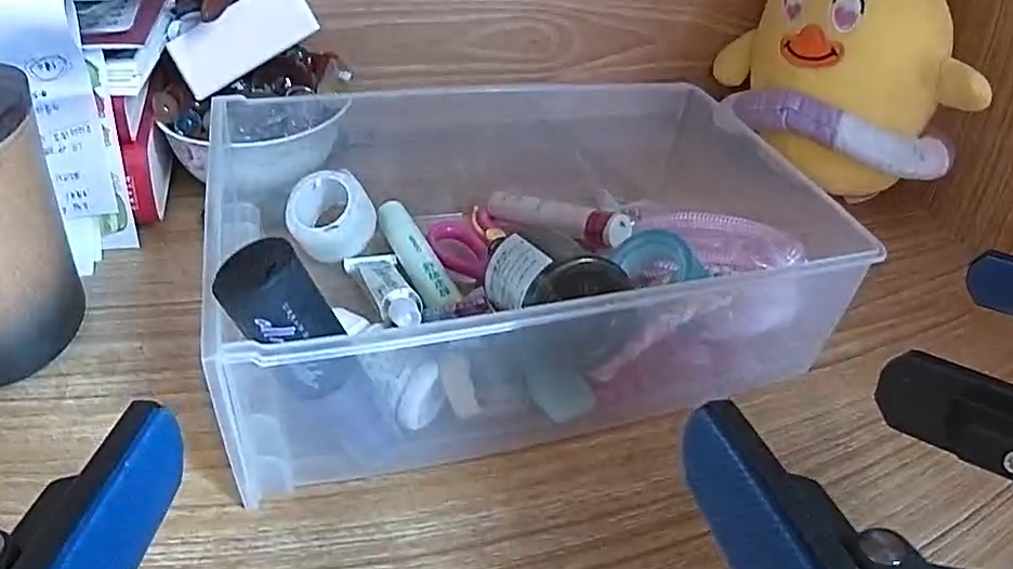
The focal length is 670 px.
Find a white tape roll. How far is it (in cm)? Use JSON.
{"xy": [329, 212], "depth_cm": 31.9}
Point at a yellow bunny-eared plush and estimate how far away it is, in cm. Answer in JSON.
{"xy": [852, 58], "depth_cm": 33.5}
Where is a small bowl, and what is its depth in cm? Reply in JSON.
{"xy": [192, 134], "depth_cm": 31.4}
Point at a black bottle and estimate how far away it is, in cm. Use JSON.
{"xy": [278, 302], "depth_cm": 17.4}
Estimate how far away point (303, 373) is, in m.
0.175
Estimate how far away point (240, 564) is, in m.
0.190
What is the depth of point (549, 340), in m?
0.196
